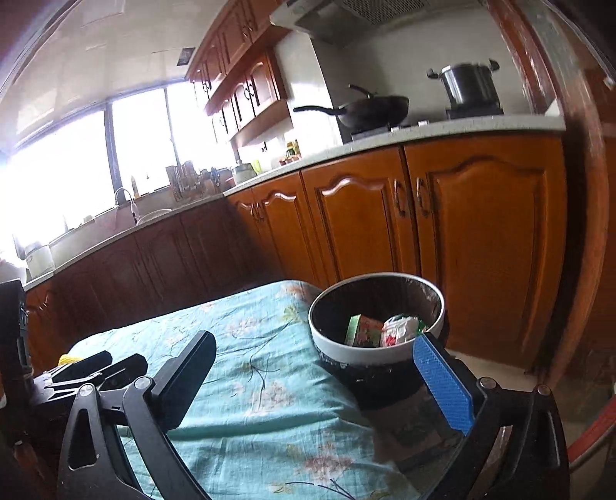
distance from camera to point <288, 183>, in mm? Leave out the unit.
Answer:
987
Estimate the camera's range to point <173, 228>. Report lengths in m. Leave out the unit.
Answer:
1.376
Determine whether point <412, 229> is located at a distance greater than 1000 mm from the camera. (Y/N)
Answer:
N
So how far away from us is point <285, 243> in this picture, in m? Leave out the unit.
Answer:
1.207
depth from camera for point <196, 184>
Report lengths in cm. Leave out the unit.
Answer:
173.2
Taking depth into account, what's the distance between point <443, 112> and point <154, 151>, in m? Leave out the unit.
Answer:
2.312
